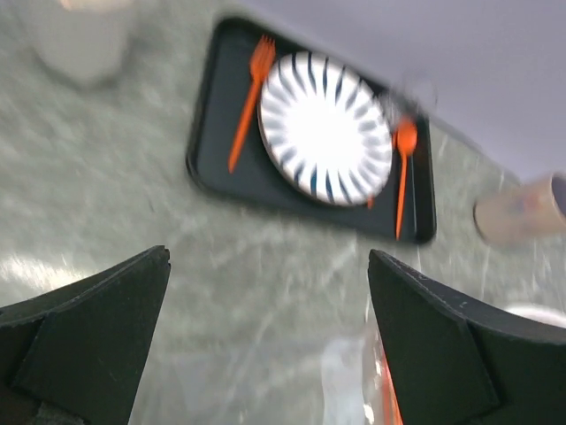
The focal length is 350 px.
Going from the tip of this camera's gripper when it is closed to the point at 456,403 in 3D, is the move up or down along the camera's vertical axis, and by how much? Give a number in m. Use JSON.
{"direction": "down", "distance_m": 0.023}

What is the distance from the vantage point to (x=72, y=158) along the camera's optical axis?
311 mm

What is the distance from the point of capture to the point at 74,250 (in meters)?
0.291

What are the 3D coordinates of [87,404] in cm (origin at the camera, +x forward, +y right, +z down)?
(8.9, -5.1, 4.9)

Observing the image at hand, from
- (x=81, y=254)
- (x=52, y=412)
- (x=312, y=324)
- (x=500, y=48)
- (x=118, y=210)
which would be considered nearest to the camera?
(x=52, y=412)

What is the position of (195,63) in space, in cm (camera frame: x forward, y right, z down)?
(39.8, -9.9, -17.5)

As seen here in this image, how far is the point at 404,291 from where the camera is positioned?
0.105 m

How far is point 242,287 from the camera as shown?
350mm

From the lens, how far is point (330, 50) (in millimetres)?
489

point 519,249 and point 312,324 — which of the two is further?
point 519,249

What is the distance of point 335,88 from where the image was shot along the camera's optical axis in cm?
47.6

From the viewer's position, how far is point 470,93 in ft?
1.656

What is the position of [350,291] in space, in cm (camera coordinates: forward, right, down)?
(40.8, 8.1, 9.1)

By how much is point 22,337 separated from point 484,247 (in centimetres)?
61.1

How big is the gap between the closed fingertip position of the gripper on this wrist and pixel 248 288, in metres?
0.213

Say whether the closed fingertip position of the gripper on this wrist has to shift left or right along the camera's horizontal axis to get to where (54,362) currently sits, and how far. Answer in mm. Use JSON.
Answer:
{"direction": "left", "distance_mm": 44}

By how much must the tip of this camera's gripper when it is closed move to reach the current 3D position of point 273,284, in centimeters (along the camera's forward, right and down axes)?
(21.7, -0.3, 5.6)

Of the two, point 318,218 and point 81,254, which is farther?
point 318,218

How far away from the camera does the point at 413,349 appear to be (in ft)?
0.321

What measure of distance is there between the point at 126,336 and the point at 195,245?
233 millimetres

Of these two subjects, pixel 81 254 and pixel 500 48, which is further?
pixel 500 48

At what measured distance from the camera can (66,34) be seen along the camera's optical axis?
0.872ft

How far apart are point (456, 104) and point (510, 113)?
0.265 ft

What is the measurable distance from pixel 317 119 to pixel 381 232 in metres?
0.167

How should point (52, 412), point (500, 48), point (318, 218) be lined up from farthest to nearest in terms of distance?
1. point (500, 48)
2. point (318, 218)
3. point (52, 412)

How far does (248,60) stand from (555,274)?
0.648 meters

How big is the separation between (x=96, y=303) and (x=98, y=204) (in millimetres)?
249
